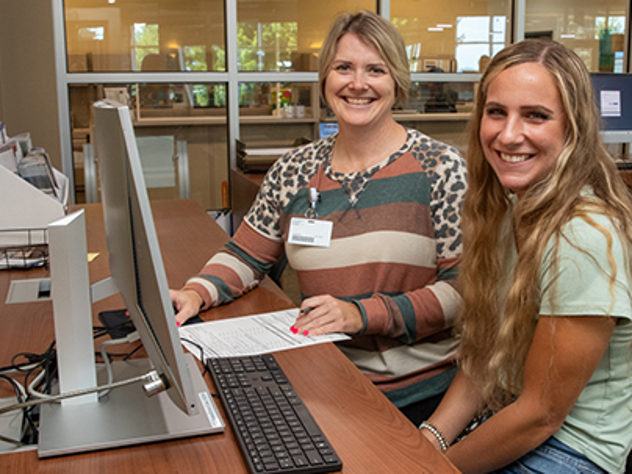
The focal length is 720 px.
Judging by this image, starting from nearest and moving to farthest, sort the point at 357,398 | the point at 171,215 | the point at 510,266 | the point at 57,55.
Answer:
the point at 357,398
the point at 510,266
the point at 171,215
the point at 57,55

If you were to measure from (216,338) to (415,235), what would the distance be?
0.50 m

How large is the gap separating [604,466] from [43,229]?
150 cm

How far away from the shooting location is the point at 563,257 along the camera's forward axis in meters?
1.06

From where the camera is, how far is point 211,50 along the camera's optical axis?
11.1ft

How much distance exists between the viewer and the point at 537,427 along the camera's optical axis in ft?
3.67

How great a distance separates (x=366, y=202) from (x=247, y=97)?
2.00 meters

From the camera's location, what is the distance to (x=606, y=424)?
114cm

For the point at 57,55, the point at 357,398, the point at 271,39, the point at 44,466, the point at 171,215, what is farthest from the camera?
the point at 271,39

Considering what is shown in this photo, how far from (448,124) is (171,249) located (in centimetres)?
223

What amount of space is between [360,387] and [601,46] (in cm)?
338

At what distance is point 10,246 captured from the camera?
76.0 inches

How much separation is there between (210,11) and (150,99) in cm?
52

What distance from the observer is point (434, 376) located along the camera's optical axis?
5.04ft

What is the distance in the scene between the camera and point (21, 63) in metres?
5.45

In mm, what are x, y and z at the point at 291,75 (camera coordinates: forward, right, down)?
(3410, -115, -767)

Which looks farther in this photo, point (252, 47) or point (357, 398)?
point (252, 47)

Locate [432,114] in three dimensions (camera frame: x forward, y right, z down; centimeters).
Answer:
(381, 62, -65)

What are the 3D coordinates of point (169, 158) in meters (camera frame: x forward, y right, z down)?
(3.43, -0.70, -0.37)

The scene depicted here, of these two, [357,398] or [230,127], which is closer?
[357,398]

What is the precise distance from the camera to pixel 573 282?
3.43ft

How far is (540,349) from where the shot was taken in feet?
3.57

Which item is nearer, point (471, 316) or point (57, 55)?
point (471, 316)
